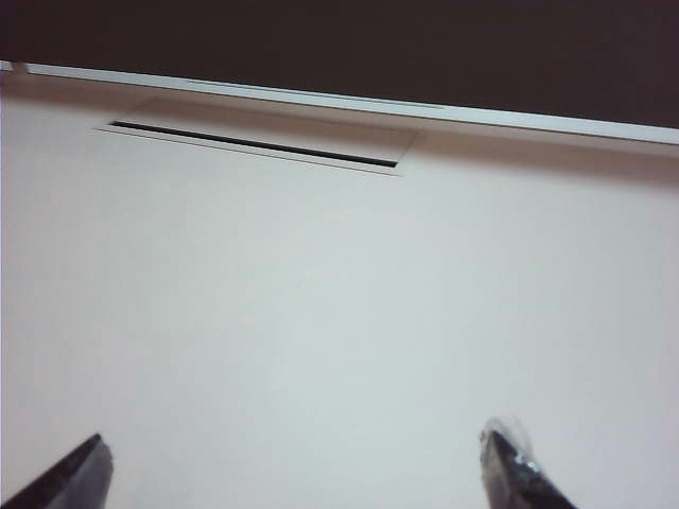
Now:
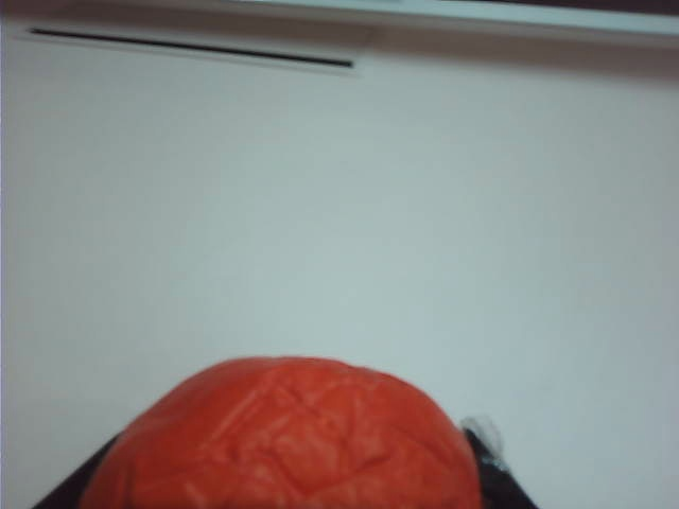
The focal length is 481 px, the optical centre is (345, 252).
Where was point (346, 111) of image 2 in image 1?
[391, 209]
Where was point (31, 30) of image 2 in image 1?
[112, 122]
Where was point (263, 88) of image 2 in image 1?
[317, 184]
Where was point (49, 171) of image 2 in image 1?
[128, 254]
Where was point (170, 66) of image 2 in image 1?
[235, 161]
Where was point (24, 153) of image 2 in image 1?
[107, 236]
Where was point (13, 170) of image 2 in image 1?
[97, 252]
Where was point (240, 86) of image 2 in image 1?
[296, 182]
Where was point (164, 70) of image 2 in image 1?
[230, 165]
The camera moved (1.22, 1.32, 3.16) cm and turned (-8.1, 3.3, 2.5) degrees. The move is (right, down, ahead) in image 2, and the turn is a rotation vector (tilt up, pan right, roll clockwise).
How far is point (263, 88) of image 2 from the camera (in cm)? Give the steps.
Same point in image 1: (317, 184)
Lens distortion: small
Without the rotation = (317, 184) rotated by (8.1, -3.3, -2.5) degrees = (283, 114)
Disparity in y = 114 − 88 = 26 px
Pixels from centre = 114 − 252 = -138 px
Depth = (focal length × move down − pixels from centre × move ahead) ÷ disparity = (481 × 1.32 − (-138) × 3.16) ÷ 26 = (634.92 − (-436.08)) ÷ 26 = 1071 ÷ 26 = 41.2 cm
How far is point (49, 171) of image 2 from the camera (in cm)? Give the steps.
Same point in image 1: (128, 254)
Lens distortion: small
Without the rotation = (128, 254) rotated by (8.1, -3.3, -2.5) degrees = (91, 195)
Disparity in x = 91 − 49 = 42 px
Pixels from centre = 91 − 345 = -254 px
Depth = (focal length × move right − pixels from centre × move ahead) ÷ disparity = (481 × 1.22 − (-254) × 3.16) ÷ 42 = (586.82 − (-802.64)) ÷ 42 = 1389.46 ÷ 42 = 33.1 cm
